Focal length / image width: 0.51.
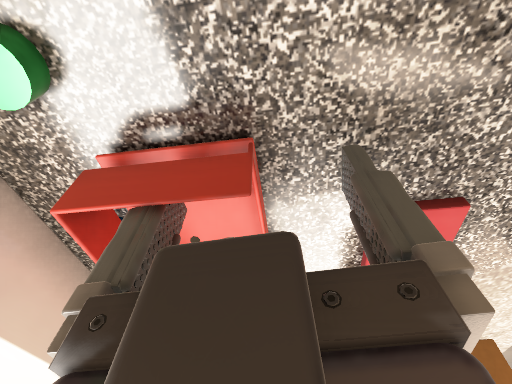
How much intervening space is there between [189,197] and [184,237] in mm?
102

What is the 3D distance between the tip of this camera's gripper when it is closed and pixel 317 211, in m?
0.072

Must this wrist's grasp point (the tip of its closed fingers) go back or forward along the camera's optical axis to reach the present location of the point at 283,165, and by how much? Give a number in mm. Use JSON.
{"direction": "forward", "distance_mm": 23}

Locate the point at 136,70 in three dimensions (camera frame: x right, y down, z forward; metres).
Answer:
(-0.063, -0.064, 0.143)

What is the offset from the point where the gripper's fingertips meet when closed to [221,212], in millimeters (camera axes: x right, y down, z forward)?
(-27, 22, 40)

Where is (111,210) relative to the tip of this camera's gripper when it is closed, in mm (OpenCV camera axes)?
(-95, 19, 17)

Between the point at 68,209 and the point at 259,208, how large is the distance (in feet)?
0.333

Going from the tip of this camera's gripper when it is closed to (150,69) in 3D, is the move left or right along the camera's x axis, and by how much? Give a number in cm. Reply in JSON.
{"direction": "left", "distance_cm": 5.7}

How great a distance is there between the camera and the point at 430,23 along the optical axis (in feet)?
0.417

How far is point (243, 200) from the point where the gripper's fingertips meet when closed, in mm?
36

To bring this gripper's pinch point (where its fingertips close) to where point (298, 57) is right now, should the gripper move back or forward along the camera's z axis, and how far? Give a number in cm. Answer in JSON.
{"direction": "back", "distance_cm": 2.0}

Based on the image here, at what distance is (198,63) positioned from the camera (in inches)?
5.52

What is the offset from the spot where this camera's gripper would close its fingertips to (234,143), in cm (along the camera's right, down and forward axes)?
(-1.4, -2.2, 0.2)

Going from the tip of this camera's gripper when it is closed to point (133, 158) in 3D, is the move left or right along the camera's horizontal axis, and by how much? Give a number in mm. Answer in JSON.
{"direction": "left", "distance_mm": 77}

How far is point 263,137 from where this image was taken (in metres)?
0.168

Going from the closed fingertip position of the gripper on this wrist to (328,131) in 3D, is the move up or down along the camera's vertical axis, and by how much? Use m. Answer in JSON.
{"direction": "up", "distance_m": 0.030}

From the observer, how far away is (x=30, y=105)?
15.6 cm

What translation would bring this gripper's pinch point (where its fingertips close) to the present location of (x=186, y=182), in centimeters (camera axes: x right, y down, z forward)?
(-3.6, 0.2, -2.4)

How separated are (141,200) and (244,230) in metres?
0.098

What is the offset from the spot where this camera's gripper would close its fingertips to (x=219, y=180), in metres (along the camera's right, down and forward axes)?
(-0.019, 0.001, -0.027)
